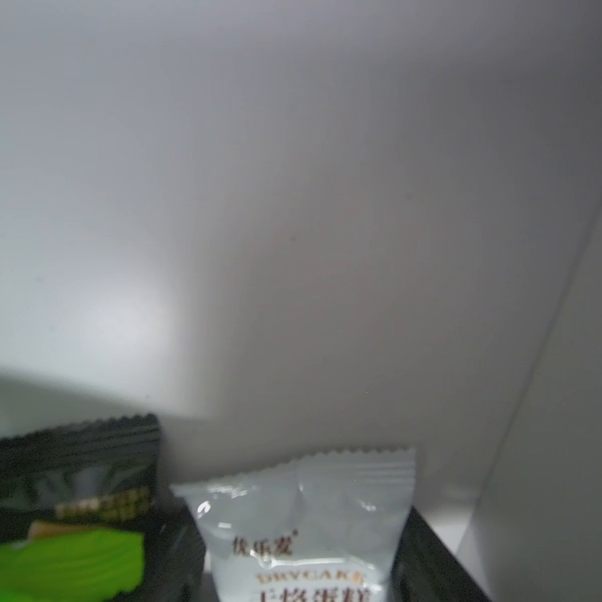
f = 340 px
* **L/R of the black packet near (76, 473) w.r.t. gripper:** Left
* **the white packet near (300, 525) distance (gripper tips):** 13 mm
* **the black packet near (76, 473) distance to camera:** 74 mm
